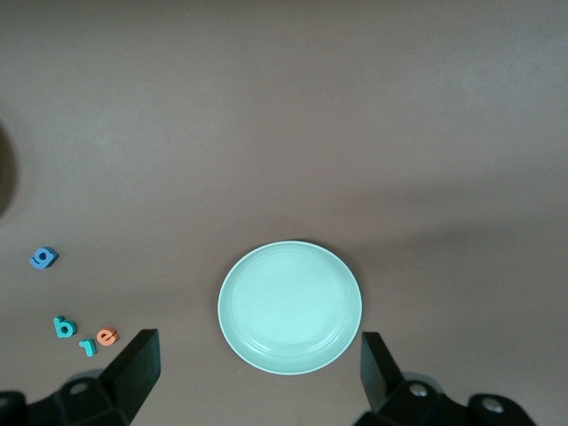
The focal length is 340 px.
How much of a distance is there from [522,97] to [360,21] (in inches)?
9.19

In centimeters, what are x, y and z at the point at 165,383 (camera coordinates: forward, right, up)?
(52.1, -18.5, -25.9)

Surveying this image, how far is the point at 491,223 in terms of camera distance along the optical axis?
1.558ft

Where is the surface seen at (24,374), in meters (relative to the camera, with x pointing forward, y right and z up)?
(0.519, -0.399, -0.245)

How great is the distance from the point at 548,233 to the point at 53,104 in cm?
69.7

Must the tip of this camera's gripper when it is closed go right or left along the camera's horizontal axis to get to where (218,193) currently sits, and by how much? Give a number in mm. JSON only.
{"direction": "left", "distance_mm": 81}

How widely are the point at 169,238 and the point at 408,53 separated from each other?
402 millimetres

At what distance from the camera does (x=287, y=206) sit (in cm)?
47.1

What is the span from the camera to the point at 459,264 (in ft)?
1.593

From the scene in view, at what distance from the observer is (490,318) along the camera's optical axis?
0.500 metres

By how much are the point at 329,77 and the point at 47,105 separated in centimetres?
37.2

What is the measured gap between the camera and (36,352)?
0.512m

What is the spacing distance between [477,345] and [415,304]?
118 millimetres

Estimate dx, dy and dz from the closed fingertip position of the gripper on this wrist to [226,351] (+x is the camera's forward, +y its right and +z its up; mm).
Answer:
(347, -78, -144)

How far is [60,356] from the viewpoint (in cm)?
51.3

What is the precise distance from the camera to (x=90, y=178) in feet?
1.525

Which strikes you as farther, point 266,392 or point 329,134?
point 266,392

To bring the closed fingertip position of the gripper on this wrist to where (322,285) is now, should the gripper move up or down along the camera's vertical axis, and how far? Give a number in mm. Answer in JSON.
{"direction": "down", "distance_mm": 41}

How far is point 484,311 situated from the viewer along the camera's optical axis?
49.8 centimetres

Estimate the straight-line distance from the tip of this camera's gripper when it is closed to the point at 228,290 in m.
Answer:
0.324

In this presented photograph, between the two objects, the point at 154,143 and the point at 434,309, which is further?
the point at 434,309

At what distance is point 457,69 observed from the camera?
439 millimetres

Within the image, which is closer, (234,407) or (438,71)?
(438,71)

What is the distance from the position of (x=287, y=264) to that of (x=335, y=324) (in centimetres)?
11.3

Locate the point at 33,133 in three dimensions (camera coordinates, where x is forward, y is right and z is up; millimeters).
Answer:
(454, -338, 108)
